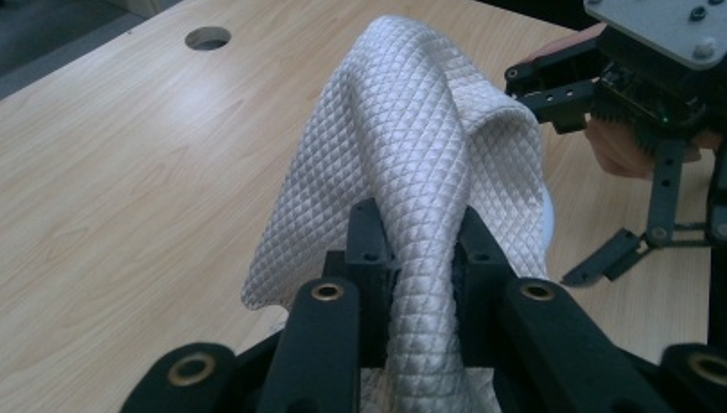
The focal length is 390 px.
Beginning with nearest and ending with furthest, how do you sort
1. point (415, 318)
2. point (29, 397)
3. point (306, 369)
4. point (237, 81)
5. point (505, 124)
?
point (306, 369) → point (415, 318) → point (505, 124) → point (29, 397) → point (237, 81)

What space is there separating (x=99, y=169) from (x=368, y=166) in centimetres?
30.8

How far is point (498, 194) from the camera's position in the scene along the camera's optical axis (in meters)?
0.113

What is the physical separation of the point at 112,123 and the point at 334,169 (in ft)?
1.079

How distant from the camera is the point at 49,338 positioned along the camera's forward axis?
0.238 metres

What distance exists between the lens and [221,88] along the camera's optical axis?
0.380 meters

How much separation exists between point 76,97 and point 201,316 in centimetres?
26.7

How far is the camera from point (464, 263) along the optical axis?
0.080m

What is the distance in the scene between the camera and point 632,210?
0.312 m

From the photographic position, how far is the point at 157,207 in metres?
0.297

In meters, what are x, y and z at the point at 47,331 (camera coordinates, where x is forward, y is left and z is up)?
(0.240, 0.195, -0.077)

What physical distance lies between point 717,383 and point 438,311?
4.2 cm

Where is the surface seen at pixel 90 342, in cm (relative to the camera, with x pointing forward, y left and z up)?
(23.7, 16.7, -8.3)

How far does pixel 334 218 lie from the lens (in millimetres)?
111

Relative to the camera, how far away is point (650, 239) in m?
0.176

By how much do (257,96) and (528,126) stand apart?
0.312m

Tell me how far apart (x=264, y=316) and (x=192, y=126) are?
0.195 metres

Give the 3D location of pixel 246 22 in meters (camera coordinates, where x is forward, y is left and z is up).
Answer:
(0.451, 0.135, 0.214)

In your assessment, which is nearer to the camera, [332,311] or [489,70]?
[332,311]

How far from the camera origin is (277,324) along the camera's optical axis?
24.8 centimetres

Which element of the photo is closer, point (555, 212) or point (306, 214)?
point (306, 214)

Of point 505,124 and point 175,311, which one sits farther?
point 175,311

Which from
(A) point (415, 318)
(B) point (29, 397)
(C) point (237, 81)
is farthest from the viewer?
(C) point (237, 81)
